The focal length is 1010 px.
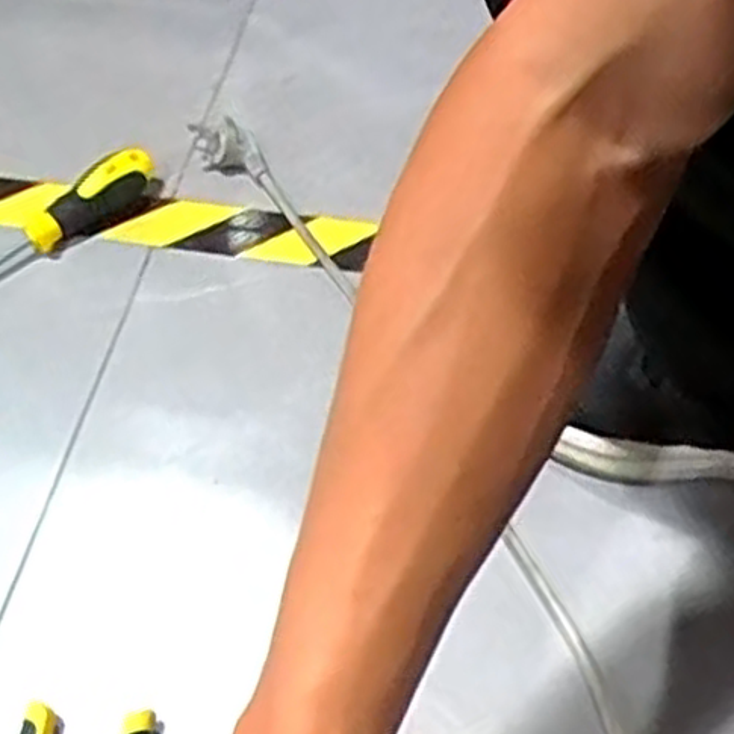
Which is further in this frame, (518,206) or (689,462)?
(689,462)

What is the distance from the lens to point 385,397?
27.2cm

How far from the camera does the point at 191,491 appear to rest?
0.568 m

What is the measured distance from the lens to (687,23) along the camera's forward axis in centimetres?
24.3

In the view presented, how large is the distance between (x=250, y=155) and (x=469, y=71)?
1.559ft

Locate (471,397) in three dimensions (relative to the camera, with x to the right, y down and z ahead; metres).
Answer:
(0.028, 0.008, 0.272)

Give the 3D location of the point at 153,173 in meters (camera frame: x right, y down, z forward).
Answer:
(-0.151, -0.136, 0.716)

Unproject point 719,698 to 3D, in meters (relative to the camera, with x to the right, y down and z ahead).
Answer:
(0.174, 0.164, 0.504)

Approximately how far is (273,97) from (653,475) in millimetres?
420

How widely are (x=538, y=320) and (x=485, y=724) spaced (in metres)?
0.276

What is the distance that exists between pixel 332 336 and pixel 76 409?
16.6 centimetres

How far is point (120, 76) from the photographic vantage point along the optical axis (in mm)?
875

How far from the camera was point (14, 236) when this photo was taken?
26.68 inches

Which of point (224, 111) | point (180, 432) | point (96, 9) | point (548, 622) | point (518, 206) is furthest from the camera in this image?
point (96, 9)

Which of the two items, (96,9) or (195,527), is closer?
(195,527)

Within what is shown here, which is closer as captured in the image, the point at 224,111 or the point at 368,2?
the point at 224,111

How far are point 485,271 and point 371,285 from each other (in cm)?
3.3

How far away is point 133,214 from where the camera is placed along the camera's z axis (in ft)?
2.321

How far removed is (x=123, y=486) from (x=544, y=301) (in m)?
0.359

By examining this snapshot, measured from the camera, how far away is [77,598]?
0.529m

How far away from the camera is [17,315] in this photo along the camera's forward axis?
0.648m

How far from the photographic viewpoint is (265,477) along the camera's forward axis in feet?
1.888

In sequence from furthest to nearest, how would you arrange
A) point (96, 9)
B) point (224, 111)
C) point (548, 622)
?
point (96, 9)
point (224, 111)
point (548, 622)
